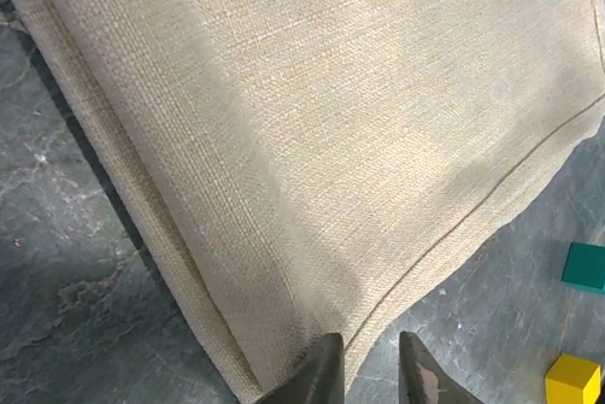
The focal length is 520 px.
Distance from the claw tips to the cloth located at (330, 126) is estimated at 0.065m.
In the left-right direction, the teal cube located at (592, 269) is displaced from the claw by 0.129m right.
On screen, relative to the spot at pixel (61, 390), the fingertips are higher.
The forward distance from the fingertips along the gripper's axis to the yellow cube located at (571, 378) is 0.074m.
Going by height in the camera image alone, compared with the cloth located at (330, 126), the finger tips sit lower.
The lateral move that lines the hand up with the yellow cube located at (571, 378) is 0.122m right.
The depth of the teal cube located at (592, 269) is 0.304m.
